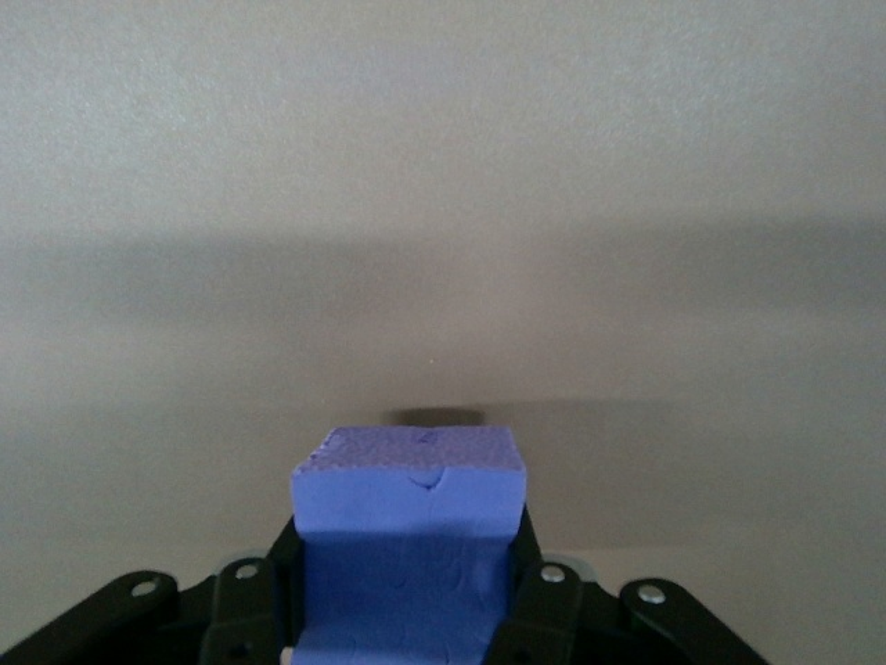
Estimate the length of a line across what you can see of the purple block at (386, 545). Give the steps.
Actual span ≈ 4.8 cm
Endpoints: (306, 545), (507, 545)
Span in pixels = 507 - 306 = 201 px
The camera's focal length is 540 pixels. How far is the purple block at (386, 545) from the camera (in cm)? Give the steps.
Distance = focal length * actual span / span in pixels = 540 * 4.8 / 201 = 12.9 cm
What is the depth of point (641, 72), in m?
0.17
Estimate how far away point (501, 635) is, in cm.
8.9
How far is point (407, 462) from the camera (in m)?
0.13
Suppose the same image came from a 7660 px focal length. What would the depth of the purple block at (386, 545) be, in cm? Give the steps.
Distance = focal length * actual span / span in pixels = 7660 * 4.8 / 201 = 182.9 cm
